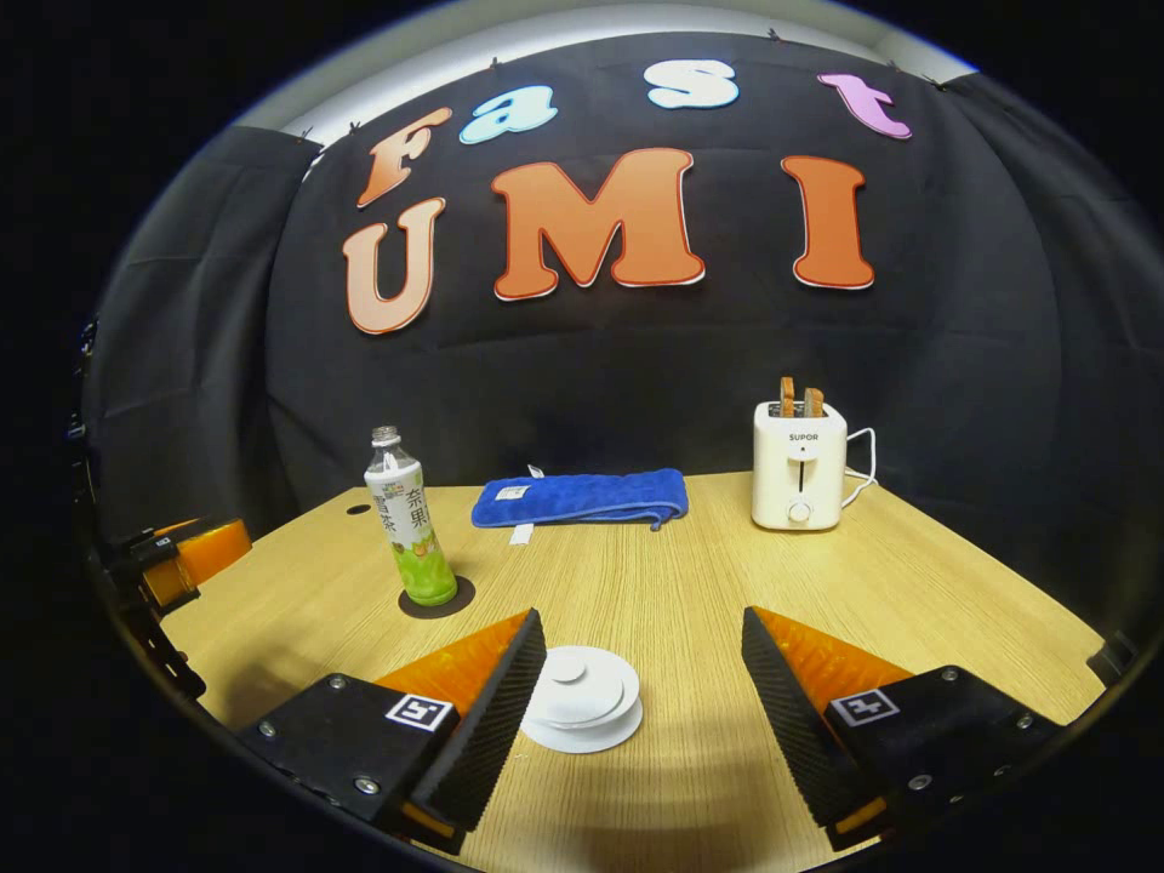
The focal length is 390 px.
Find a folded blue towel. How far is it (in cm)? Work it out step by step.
Position in the image: (585, 497)
Edge pixels: (471, 511), (688, 497)
Apparent size = sqrt((688 - 471)^2 + (511 - 497)^2) = 217 px
Real size: about 36.3 cm
Depth = focal length * real size / apparent size = 390 * 36.3 / 217 = 65.2 cm
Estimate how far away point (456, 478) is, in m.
0.779
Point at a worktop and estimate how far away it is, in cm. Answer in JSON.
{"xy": [683, 582], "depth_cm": 40.9}
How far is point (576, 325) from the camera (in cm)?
67.4
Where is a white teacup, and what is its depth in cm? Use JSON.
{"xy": [581, 702], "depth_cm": 17.7}
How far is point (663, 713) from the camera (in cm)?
21.8
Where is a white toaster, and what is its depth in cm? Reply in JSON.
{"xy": [799, 466], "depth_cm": 47.8}
